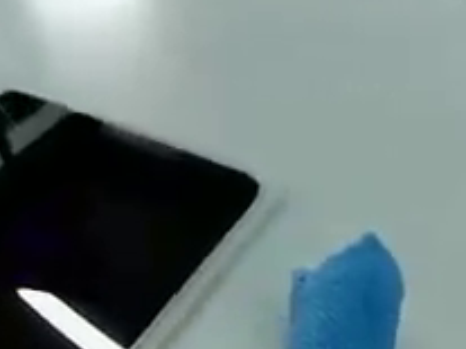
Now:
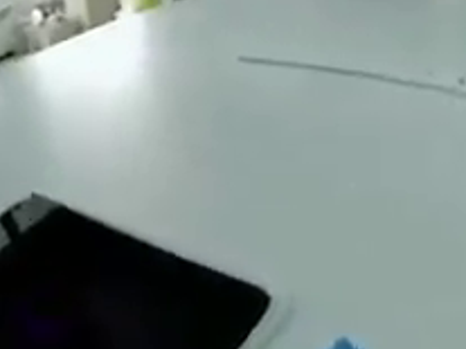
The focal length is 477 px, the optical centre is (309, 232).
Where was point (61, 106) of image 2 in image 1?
[53, 8]
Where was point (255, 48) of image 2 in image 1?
out of view
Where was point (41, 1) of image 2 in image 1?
out of view
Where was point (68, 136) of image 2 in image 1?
[56, 35]
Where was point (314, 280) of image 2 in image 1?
[316, 170]
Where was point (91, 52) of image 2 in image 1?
out of view
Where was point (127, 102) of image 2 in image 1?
out of view
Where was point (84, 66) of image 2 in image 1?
out of view
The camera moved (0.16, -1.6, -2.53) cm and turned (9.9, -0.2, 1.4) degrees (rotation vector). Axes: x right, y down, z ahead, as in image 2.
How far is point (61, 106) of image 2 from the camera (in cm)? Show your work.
Match in image 1: (53, 8)
Lens distortion: too large to triangulate
Depth by eye: about 48.7 cm
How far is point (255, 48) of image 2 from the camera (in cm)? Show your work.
Match in image 1: out of view, so can't triangulate
Depth by eye: about 60.0 cm
